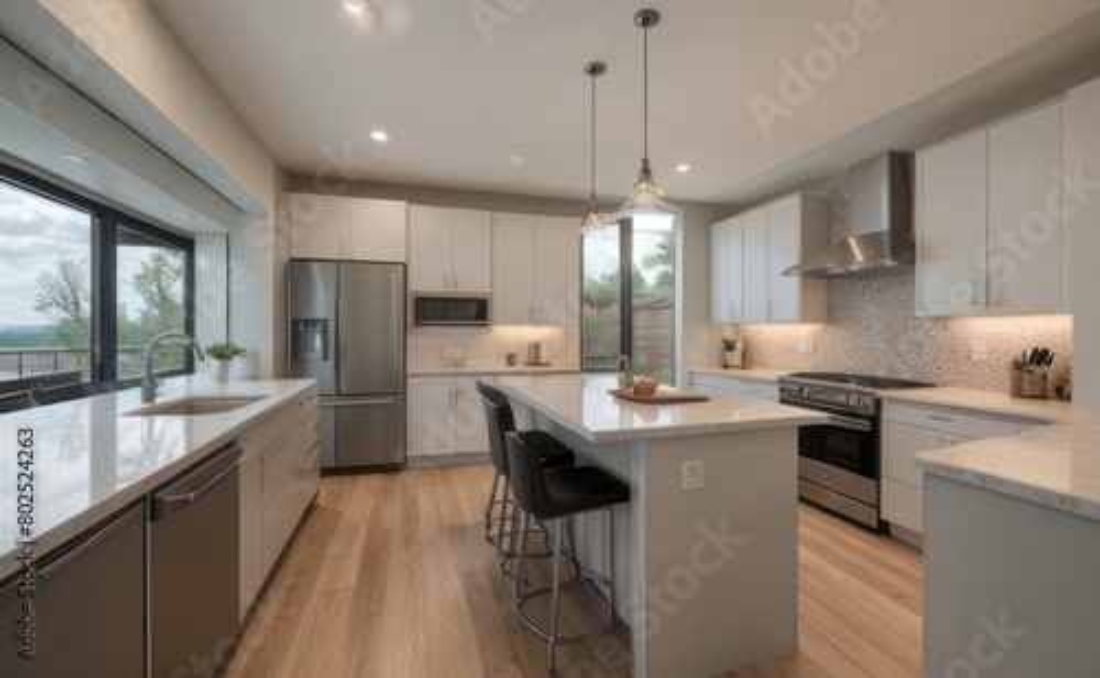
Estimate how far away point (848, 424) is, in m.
3.133
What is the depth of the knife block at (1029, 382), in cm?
268.5
